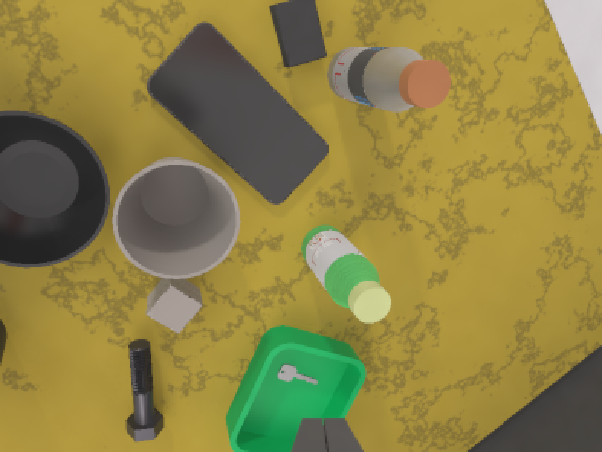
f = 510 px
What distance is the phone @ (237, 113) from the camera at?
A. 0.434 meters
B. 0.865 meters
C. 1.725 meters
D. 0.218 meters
A
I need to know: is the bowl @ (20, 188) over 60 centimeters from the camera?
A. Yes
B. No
B
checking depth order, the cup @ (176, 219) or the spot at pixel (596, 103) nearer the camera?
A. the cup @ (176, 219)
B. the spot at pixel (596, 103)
A
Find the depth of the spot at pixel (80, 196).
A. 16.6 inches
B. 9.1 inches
A
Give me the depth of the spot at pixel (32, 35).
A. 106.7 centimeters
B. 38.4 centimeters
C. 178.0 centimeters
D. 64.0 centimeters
B
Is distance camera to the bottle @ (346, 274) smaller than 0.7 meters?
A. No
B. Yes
B
